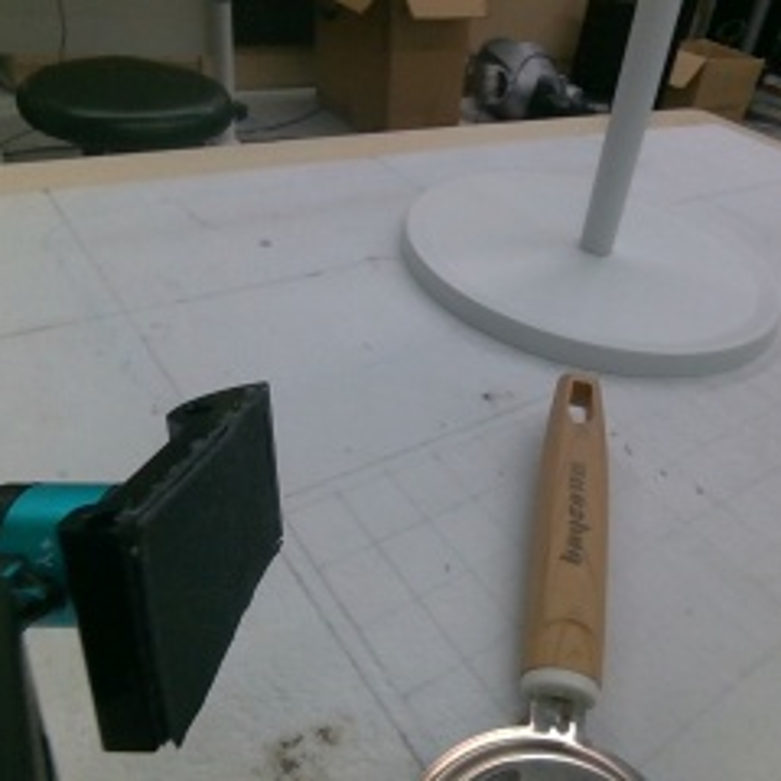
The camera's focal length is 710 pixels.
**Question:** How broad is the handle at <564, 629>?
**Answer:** 0.8 inches or so.

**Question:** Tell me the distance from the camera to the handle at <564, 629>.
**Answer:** The depth is 7.4 inches.

